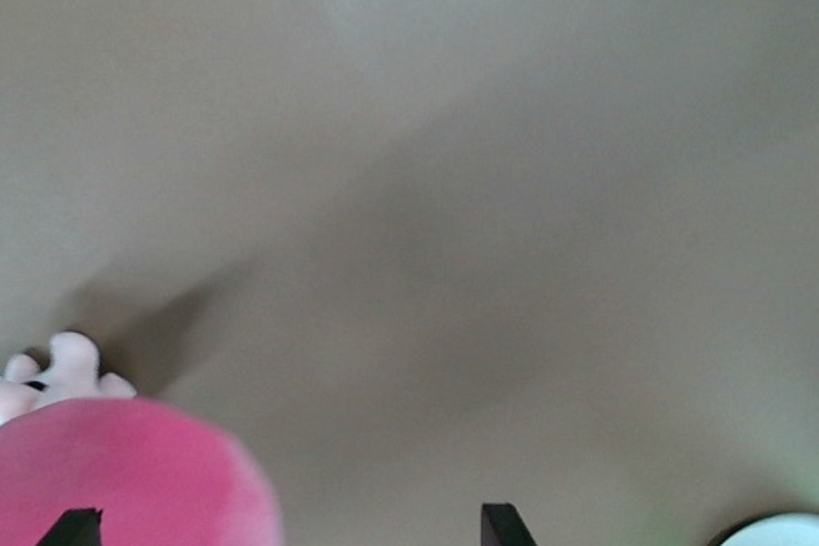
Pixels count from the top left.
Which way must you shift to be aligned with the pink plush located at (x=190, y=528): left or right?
Left, as far as I can tell.
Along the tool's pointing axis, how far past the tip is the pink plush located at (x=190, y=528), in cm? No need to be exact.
2 cm forward.
